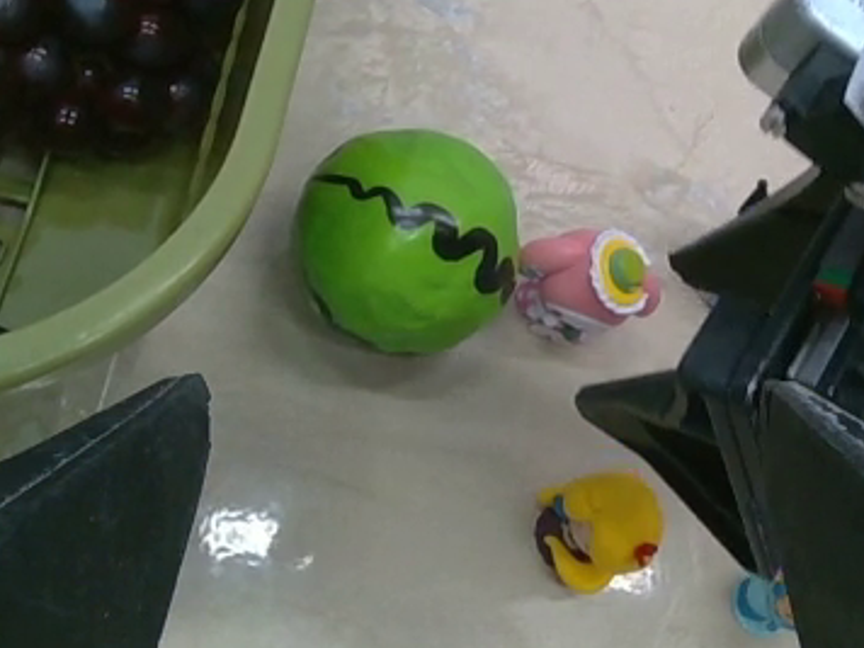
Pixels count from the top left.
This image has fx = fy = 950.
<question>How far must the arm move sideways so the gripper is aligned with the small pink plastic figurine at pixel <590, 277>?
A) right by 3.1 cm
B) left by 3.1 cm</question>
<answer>A) right by 3.1 cm</answer>
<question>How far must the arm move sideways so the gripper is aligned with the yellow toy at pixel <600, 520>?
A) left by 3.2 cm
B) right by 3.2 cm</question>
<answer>B) right by 3.2 cm</answer>
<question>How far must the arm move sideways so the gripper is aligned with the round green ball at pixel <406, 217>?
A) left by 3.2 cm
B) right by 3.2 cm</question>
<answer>A) left by 3.2 cm</answer>
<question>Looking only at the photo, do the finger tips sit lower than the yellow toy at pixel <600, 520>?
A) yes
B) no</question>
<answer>B) no</answer>
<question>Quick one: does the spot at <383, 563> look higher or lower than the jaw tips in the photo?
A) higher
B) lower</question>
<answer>B) lower</answer>
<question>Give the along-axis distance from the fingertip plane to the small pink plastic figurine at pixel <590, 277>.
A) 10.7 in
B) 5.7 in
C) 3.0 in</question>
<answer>B) 5.7 in</answer>
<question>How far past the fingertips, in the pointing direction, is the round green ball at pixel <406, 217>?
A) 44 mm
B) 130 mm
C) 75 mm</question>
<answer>B) 130 mm</answer>
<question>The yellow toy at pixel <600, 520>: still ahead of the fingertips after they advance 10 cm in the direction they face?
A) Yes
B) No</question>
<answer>B) No</answer>
